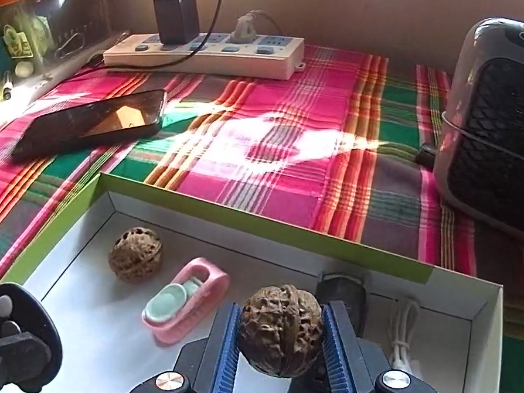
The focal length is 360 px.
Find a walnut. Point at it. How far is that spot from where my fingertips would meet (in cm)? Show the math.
Where the fingertips would meet: at (280, 320), depth ~ 12.9 cm
Walnut: at (281, 321), depth ~ 10.5 cm
Forward = object depth - fingertip depth = 10.5 - 12.9 = -2.4 cm
Right of the fingertips ~ 0.0 cm
Down from the fingertips ~ -0.7 cm
Distance = sqrt(forward**2 + right**2 + down**2) = sqrt((-2.4)**2 + 0.0**2 + (-0.7)**2) = 2.5 cm
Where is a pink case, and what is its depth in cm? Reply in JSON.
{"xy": [213, 289], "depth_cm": 17.9}
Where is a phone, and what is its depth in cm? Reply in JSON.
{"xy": [128, 118], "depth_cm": 29.7}
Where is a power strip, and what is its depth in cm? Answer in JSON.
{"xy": [272, 57], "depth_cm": 34.7}
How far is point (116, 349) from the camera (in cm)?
16.5
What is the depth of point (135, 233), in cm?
18.5
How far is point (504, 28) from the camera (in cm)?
14.4
